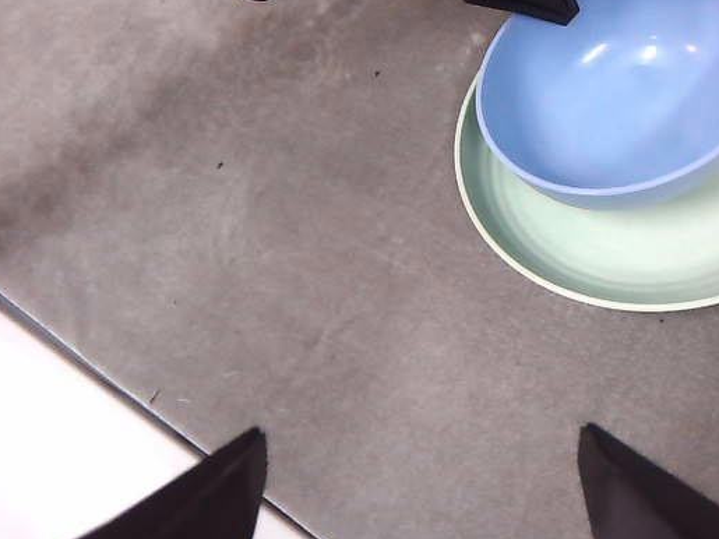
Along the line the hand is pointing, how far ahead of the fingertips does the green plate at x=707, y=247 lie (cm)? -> 19.2
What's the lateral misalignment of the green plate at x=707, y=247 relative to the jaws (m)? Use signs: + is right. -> 0.139
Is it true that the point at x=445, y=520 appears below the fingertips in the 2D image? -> yes
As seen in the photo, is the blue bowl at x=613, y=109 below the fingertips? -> no
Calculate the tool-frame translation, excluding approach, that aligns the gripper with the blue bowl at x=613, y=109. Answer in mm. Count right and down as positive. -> (107, -41)
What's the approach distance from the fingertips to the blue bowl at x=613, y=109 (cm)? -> 26.3
